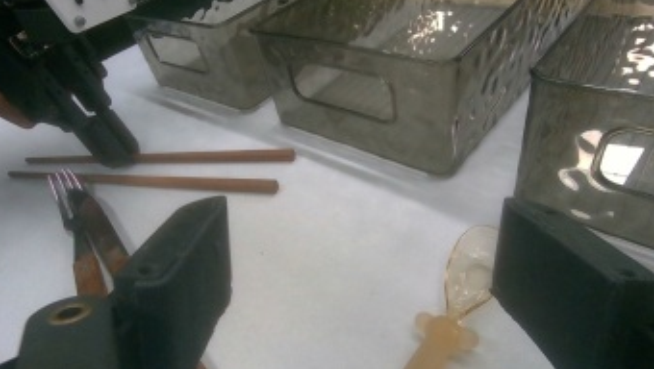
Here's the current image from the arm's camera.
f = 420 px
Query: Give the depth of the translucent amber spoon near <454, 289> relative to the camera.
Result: 0.197 m
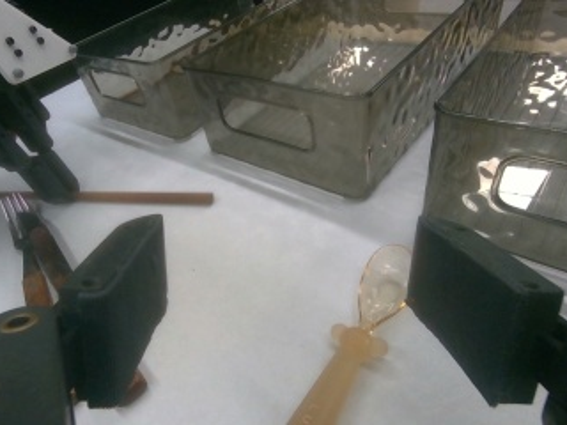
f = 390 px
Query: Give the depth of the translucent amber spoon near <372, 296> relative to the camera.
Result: 0.208 m
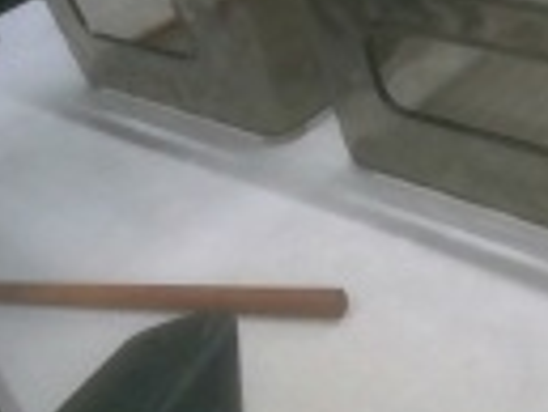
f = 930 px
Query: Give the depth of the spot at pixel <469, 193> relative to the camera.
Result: 0.297 m
